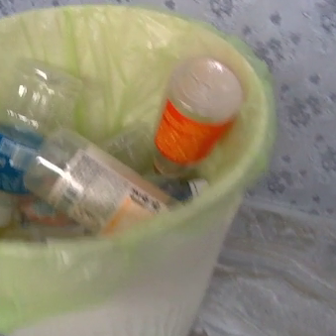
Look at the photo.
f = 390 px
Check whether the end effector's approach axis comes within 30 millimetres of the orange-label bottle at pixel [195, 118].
No.
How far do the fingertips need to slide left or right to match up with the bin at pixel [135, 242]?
Best guess: 10 millimetres to the left.
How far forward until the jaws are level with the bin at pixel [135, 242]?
Roughly 73 millimetres.
